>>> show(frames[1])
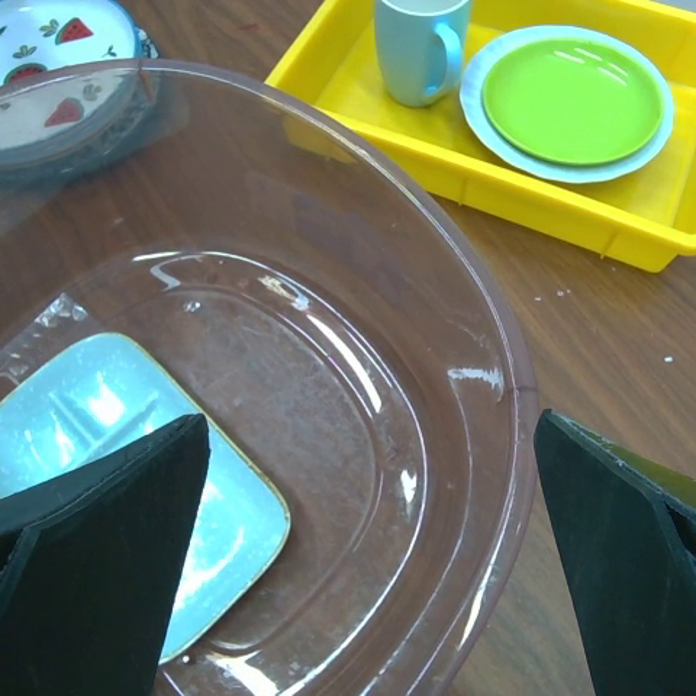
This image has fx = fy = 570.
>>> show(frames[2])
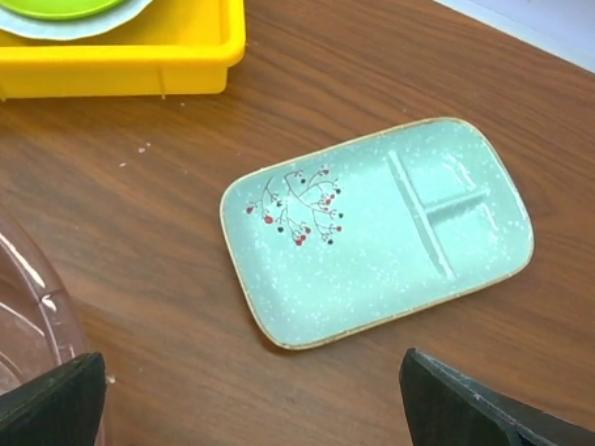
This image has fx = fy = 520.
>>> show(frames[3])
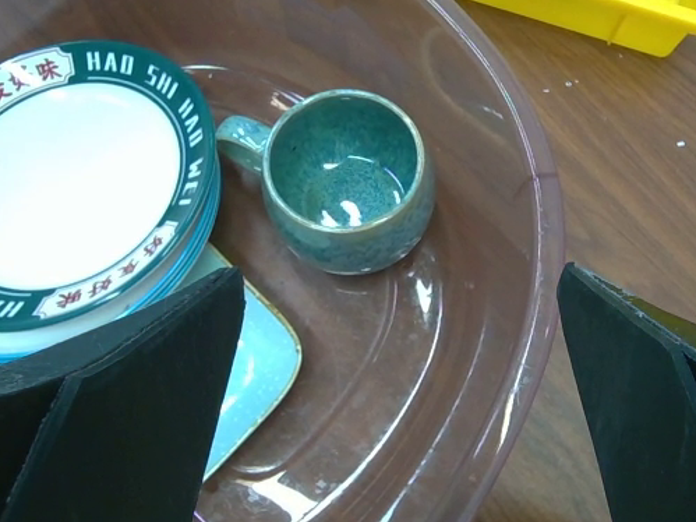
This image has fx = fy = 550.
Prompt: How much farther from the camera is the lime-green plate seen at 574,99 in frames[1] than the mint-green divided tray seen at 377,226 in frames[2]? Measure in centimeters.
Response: 10.3

